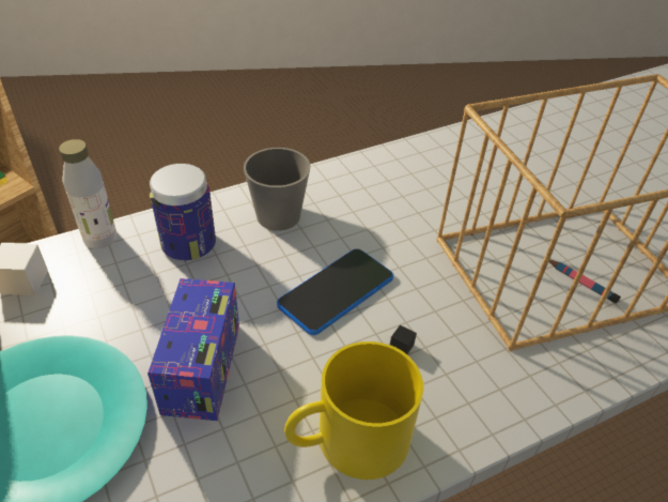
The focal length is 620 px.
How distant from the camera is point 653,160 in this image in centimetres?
78.2

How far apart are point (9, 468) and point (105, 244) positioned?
0.313m

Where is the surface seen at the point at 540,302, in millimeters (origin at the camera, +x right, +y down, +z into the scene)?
(247, 62, 758)

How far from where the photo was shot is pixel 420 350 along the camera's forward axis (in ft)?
2.284

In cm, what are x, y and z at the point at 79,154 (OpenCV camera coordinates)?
(-29.4, -11.1, 70.7)

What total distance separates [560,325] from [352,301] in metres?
0.242

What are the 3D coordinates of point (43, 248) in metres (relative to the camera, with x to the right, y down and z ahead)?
(-0.379, -0.003, 0.789)

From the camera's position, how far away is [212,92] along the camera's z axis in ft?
9.090

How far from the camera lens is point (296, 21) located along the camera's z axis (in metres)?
2.810

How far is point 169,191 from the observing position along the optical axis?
0.717m

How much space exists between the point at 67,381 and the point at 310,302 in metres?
0.282

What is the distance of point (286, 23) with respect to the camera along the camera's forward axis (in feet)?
9.212

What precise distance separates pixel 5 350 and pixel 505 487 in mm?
1219

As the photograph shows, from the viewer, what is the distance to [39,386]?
63.2cm

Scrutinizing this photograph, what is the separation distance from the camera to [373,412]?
0.630 meters

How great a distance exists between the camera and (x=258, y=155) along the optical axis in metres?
0.820
